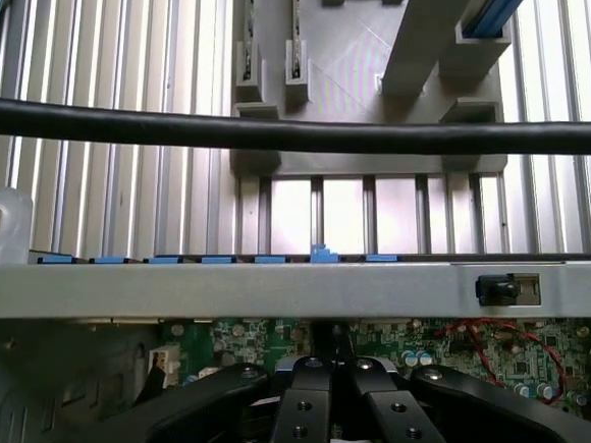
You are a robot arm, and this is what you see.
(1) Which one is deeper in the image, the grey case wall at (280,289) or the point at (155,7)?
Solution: the point at (155,7)
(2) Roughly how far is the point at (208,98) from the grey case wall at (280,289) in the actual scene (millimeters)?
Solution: ~238 mm
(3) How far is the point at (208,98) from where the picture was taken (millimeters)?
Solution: ~319 mm
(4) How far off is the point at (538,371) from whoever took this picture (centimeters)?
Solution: ~25.5 cm
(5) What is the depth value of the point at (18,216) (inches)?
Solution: ~6.5 in
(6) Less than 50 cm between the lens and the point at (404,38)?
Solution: yep
